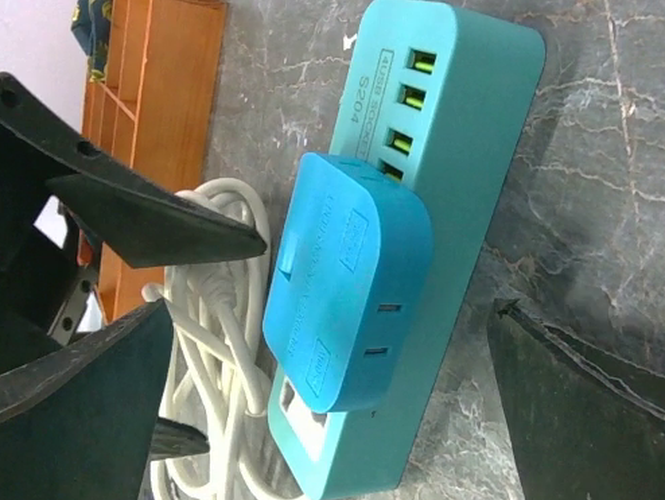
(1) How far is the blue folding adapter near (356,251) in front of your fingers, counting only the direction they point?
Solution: 0.4 inches
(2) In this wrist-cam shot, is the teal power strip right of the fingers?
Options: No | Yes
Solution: Yes
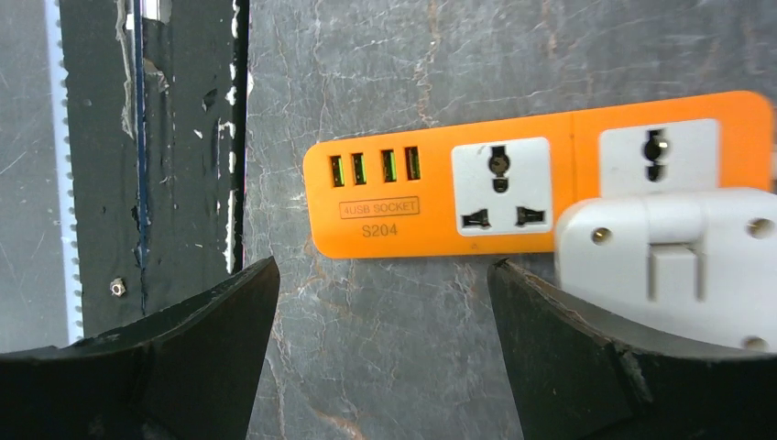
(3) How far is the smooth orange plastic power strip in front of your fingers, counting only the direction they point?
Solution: 0.7 inches
